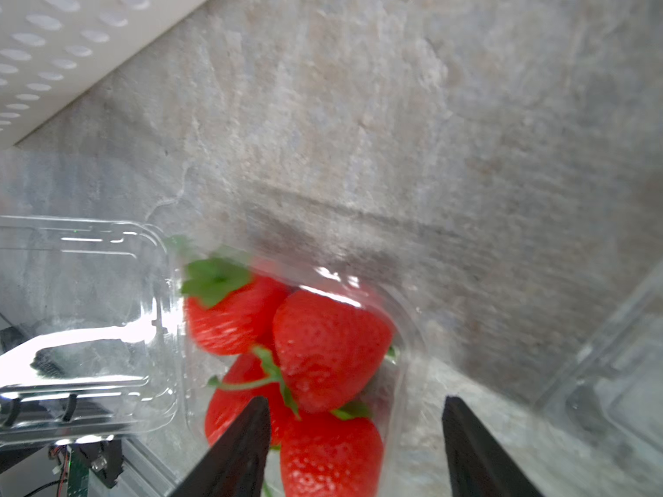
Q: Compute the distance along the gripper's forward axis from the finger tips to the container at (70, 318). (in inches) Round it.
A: Roughly 5 in
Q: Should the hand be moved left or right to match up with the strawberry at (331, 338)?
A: Left
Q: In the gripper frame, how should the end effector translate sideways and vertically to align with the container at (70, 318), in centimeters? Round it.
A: Left by 25 cm; down by 7 cm
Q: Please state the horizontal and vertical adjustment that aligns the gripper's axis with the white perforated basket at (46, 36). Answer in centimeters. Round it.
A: Left by 12 cm; up by 11 cm
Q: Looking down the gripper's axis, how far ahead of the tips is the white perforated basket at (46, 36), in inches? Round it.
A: Roughly 3 in
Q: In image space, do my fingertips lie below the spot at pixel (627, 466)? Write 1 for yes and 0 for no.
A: 0
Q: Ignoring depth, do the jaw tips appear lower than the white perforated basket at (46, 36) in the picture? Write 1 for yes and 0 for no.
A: 1
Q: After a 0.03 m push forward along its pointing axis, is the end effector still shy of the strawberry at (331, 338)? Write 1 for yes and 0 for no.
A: 0
